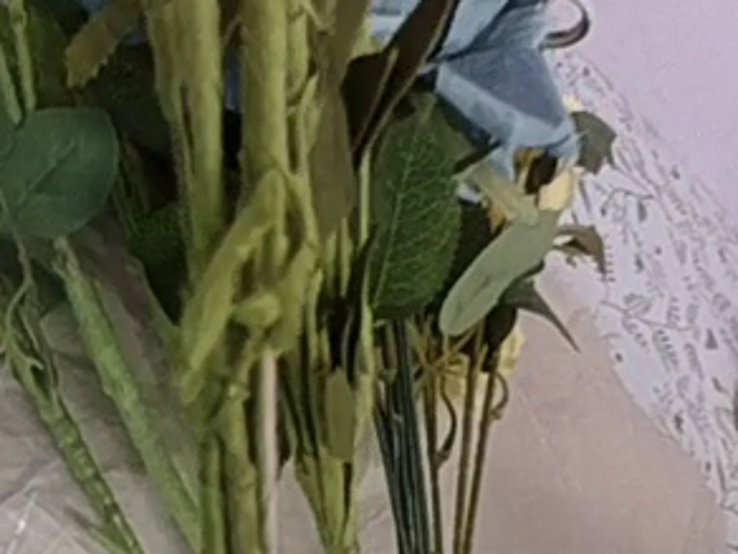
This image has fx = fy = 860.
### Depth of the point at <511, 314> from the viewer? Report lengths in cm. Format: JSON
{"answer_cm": 30.3}

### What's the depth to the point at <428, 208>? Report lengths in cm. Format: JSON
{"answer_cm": 19.4}

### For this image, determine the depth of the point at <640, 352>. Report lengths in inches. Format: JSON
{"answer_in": 20.8}

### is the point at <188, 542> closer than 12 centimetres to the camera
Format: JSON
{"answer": false}

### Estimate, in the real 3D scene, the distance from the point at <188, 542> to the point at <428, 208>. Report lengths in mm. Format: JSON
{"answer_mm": 121}

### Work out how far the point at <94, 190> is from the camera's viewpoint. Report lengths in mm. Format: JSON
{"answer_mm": 215}

